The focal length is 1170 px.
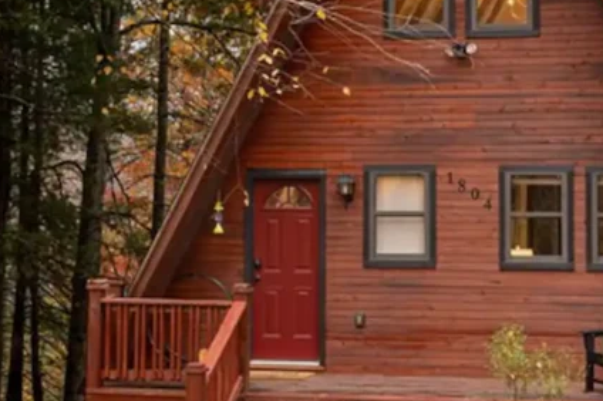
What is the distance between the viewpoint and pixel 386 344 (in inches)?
567

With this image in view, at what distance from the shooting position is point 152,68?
971 inches

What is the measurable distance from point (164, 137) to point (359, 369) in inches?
315

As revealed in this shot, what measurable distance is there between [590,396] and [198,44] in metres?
10.5

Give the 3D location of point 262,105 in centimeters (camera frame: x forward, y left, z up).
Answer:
(1452, 48, 117)

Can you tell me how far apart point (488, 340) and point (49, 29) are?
925 cm

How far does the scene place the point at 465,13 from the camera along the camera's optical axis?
46.0 feet

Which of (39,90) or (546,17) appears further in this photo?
(39,90)

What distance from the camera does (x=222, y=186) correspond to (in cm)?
1466

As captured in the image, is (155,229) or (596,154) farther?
(155,229)

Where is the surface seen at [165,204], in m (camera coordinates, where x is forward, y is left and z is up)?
(24.34, 2.73, -0.05)

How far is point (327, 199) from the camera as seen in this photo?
14.6m

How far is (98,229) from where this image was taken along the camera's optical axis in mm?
21242

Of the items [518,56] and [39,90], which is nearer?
[518,56]

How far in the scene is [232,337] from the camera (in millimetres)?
12934

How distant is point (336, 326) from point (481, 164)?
8.78 ft

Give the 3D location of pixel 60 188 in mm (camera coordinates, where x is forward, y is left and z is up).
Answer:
(22827, 4508, 262)

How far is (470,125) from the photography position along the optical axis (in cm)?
1409

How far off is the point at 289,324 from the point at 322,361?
2.01 feet

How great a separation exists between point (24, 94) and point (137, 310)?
8832 millimetres

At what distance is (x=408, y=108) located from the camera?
46.9ft
